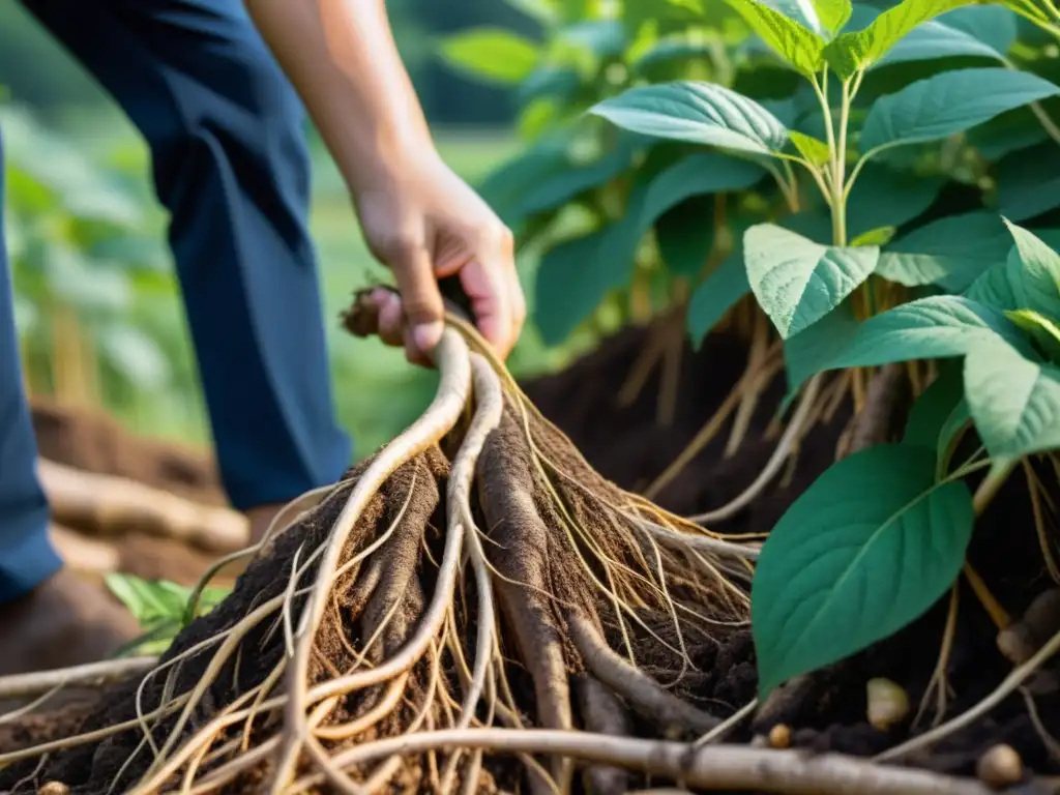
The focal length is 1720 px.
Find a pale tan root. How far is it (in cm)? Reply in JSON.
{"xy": [137, 510], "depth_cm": 181.2}
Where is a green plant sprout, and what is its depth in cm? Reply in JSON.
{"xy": [160, 609], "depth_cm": 119.8}
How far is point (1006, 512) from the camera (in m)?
1.005
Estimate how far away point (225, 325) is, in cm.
143.6
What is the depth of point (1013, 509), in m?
1.006
